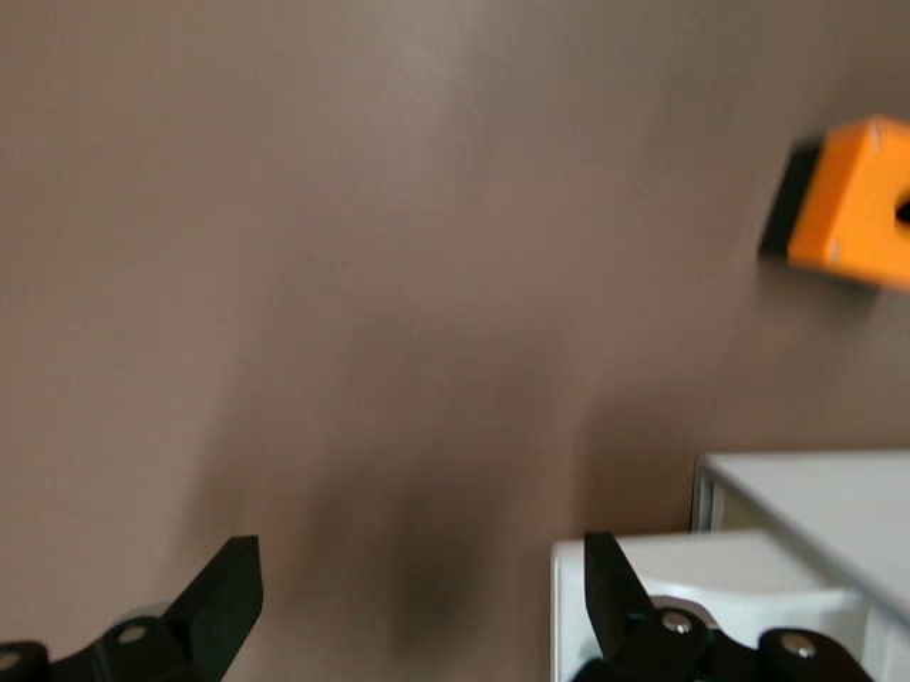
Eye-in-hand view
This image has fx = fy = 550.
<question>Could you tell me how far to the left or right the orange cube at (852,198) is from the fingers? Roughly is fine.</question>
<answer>8 in right.</answer>
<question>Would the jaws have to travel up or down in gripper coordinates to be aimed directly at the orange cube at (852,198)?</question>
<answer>Up.</answer>
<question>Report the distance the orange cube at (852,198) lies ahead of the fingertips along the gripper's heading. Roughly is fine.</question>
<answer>5 in.</answer>
